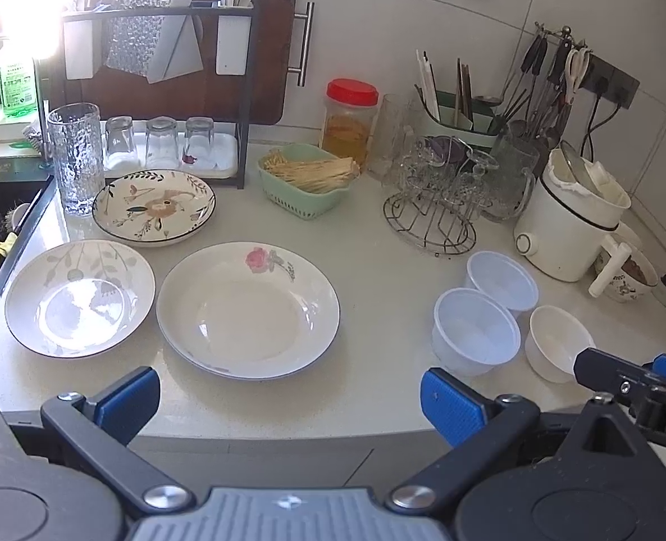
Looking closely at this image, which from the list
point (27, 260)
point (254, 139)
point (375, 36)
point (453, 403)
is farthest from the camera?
point (254, 139)

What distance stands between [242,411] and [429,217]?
473 millimetres

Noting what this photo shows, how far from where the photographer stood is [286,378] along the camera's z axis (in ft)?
1.410

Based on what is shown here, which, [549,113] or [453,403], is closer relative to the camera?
[453,403]

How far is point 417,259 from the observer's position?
62.9 cm

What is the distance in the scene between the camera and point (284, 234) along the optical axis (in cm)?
60.7

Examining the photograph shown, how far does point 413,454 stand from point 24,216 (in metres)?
0.664

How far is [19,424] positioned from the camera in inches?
2.83

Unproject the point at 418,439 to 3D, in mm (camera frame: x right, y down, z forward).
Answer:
(95, 181, 424)

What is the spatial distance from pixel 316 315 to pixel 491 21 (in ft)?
2.179

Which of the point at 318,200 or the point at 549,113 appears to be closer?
the point at 318,200

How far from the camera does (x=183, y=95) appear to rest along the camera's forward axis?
625 mm

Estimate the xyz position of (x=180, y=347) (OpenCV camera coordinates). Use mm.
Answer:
(-149, 76, 392)

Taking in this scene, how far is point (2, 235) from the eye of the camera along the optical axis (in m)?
0.566

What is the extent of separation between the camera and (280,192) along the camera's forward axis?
61.8 cm

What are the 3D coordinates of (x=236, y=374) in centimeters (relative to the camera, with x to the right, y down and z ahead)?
(-9.2, 10.1, 39.1)

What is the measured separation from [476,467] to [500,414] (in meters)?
0.025

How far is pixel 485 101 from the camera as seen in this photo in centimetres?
76.2

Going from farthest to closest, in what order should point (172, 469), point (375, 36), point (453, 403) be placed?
point (375, 36) → point (172, 469) → point (453, 403)

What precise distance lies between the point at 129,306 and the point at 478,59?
0.758 m

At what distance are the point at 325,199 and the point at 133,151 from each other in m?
0.353

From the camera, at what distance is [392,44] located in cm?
69.3

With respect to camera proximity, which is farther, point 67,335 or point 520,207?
point 520,207
